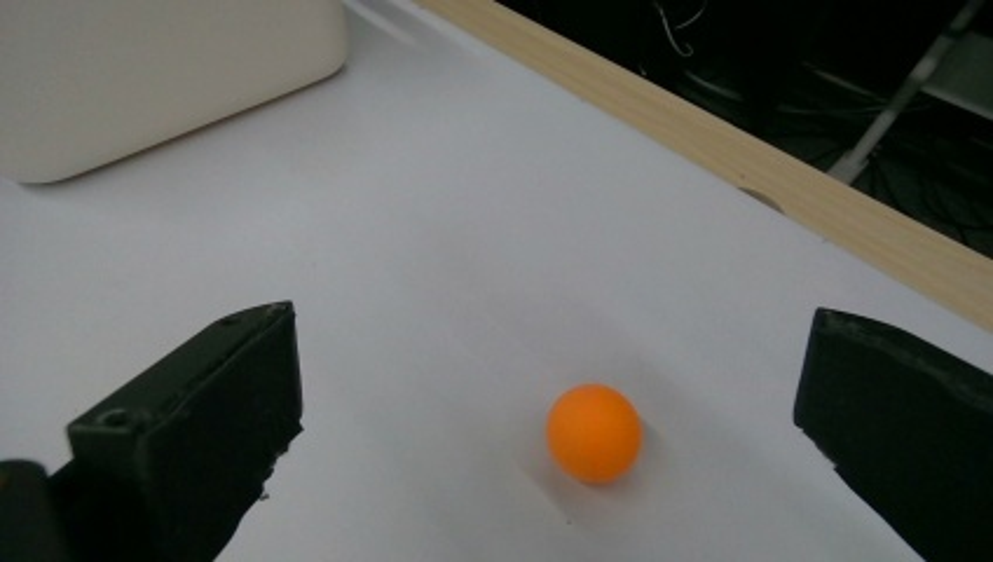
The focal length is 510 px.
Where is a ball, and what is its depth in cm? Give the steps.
Pixel: (596, 432)
Opposite edges: (594, 385), (594, 485)
Size in the image = 485 - 385 = 100 px
Real size ≈ 3.9 cm
Distance from the camera = focal length × real size / size in the image = 510 × 3.9 / 100 = 19.9 cm
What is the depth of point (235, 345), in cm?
7.3
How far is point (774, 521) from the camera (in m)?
0.209
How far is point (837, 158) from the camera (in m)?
1.515
